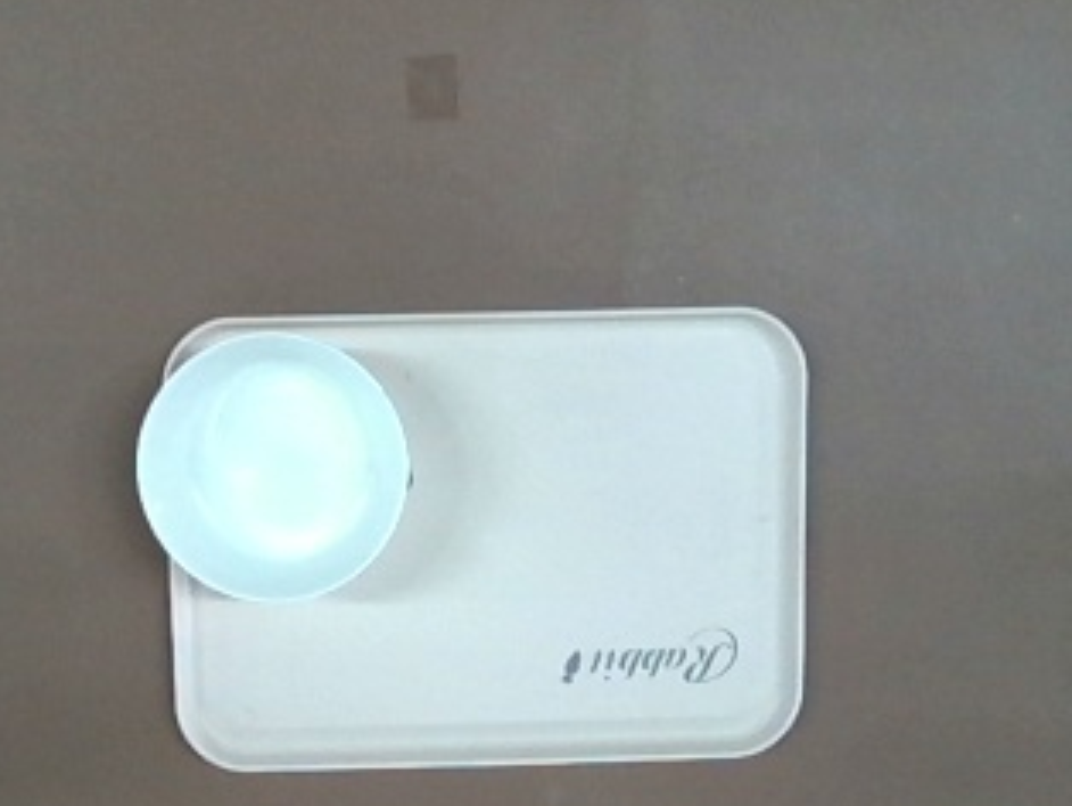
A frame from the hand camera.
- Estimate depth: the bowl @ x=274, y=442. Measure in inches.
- about 24.2 in
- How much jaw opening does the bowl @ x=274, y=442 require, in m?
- about 0.120 m
